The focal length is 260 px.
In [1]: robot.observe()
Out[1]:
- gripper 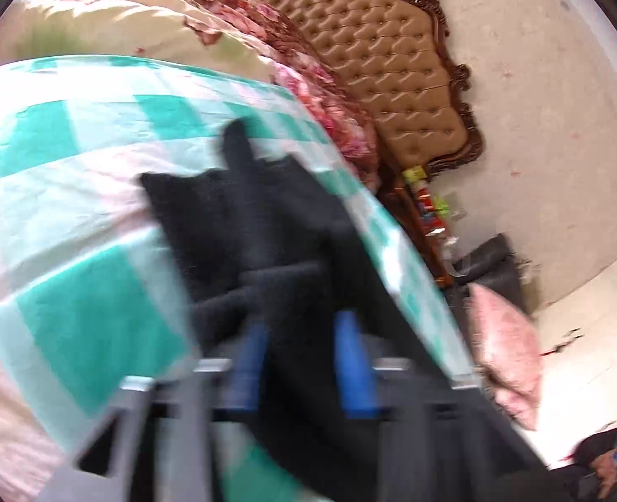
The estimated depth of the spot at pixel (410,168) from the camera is 1.271 m.
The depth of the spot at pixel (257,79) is 0.434 m.
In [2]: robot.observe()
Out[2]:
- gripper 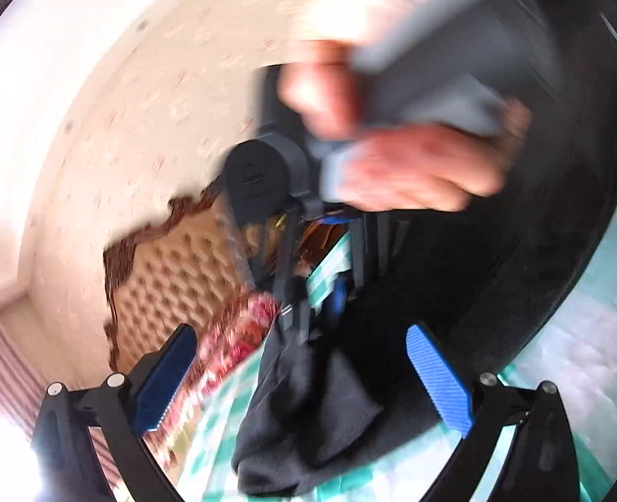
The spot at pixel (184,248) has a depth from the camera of 1.452 m.
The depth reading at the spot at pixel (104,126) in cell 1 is 0.119 m.
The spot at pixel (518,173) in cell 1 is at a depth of 1.104 m.
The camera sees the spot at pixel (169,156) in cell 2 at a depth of 1.417 m.
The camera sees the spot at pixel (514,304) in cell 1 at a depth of 1.095 m.
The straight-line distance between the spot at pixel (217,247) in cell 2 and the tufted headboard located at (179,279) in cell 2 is 0.349 m.
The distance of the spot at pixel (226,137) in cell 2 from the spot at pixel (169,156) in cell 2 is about 0.410 m.
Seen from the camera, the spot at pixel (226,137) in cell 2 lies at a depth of 1.417 m.
